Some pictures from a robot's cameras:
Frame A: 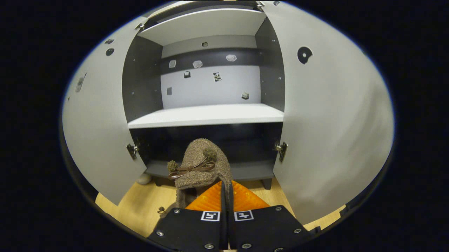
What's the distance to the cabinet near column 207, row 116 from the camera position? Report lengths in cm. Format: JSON {"result_cm": 30.1}
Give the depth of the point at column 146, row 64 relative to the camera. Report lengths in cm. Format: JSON {"result_cm": 32.0}
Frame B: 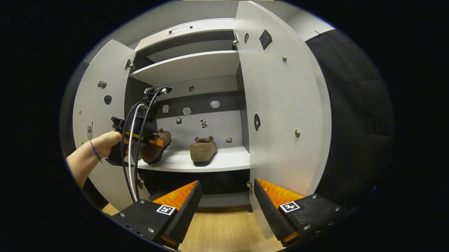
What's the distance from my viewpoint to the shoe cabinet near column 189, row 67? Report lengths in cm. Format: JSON {"result_cm": 42.2}
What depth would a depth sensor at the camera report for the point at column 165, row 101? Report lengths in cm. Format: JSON {"result_cm": 59.6}
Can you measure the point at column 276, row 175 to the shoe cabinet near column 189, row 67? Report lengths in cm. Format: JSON {"result_cm": 54.7}
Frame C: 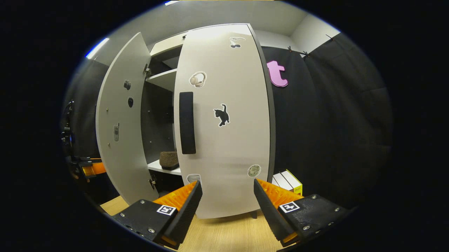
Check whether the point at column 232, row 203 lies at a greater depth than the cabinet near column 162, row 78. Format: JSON {"result": false}
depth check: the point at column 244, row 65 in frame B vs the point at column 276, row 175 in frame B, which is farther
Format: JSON {"result": "point at column 244, row 65 in frame B"}
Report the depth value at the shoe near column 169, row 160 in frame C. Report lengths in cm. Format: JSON {"result_cm": 38.1}
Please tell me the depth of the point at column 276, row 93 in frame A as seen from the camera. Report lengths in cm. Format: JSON {"result_cm": 32.7}
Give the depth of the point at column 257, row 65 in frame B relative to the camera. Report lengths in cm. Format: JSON {"result_cm": 18.2}
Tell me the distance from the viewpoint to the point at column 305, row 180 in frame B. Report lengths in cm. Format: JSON {"result_cm": 8.1}
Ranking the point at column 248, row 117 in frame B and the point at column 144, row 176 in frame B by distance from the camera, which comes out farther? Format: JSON {"result": "point at column 144, row 176 in frame B"}
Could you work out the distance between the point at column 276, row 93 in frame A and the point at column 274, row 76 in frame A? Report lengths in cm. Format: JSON {"result_cm": 7.1}
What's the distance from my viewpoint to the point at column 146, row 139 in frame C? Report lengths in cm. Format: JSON {"result_cm": 43.1}
